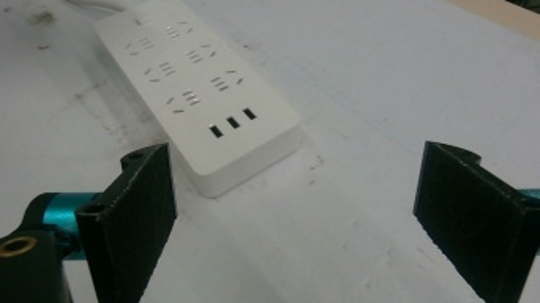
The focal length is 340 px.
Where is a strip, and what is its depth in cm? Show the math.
Location: (198, 92)
Edges: (151, 114), (242, 59)
Span in pixels = sqrt((242 - 151)**2 + (114 - 59)**2) = 106 px
Physical span ~ 8.5 cm
Distance from the camera = focal length * physical span / span in pixels = 340 * 8.5 / 106 = 27.3 cm
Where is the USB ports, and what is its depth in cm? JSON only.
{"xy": [234, 122], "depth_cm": 24.1}
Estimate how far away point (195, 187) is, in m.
0.248
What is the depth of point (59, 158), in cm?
26.9
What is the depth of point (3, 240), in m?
0.071
